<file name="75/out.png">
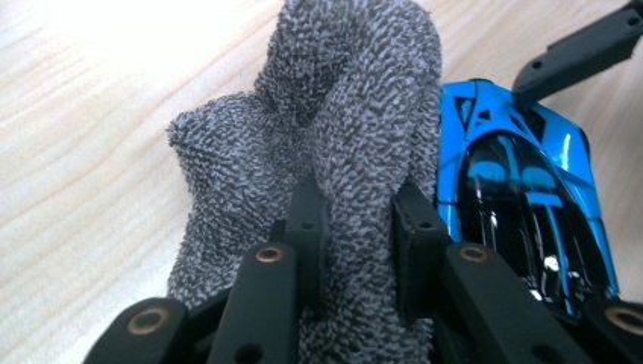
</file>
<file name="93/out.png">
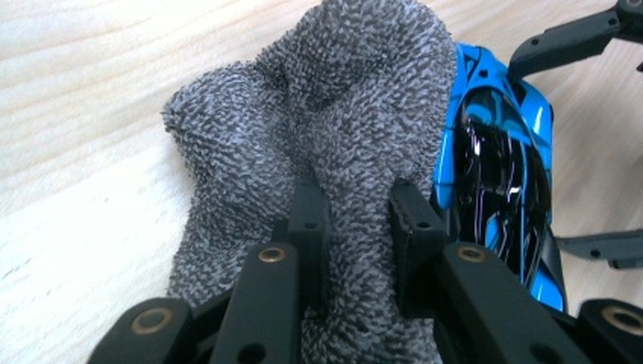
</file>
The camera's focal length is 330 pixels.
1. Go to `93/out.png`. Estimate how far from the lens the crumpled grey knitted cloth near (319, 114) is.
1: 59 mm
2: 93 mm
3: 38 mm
2
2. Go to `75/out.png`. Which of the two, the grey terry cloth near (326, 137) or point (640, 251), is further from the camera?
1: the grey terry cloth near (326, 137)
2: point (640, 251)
2
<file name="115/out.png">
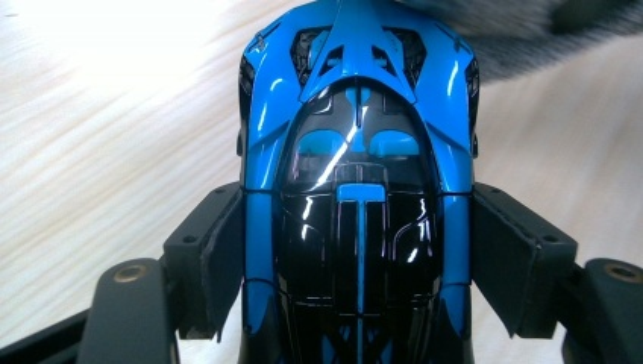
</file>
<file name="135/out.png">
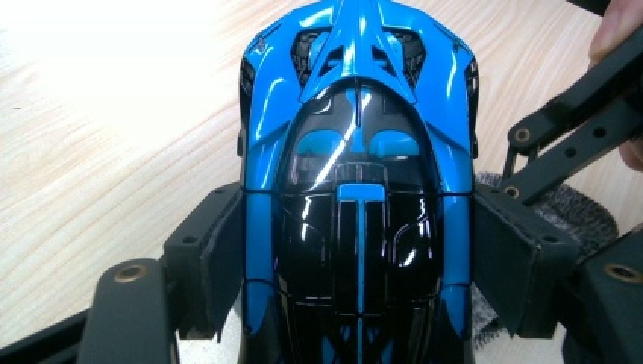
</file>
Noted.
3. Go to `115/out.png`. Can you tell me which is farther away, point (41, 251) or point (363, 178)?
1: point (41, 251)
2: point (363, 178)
1
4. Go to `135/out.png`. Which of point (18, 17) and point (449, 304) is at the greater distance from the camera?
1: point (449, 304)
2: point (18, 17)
2
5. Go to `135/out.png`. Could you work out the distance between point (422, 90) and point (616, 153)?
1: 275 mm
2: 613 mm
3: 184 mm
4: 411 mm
1
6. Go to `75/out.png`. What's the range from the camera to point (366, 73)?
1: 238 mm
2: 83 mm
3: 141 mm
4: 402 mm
2
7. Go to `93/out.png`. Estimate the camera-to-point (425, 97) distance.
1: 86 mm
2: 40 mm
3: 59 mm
1
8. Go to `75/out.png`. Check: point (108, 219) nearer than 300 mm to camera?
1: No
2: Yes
2
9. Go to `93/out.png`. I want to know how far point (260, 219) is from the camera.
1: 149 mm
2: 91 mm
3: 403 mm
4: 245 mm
2
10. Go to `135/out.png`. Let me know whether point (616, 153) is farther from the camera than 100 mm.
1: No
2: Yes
2
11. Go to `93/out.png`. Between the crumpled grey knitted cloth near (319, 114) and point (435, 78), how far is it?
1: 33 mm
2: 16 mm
1
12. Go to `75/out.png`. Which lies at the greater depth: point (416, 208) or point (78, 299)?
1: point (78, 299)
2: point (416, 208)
1
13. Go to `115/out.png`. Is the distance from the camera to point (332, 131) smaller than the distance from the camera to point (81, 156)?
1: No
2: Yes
2
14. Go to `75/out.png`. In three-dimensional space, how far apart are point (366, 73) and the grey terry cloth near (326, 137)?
19 mm
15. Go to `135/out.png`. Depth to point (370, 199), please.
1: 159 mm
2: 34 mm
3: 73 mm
3
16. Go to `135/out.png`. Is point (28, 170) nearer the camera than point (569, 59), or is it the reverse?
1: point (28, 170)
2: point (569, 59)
1
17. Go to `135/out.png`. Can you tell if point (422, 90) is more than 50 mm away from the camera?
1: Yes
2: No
1
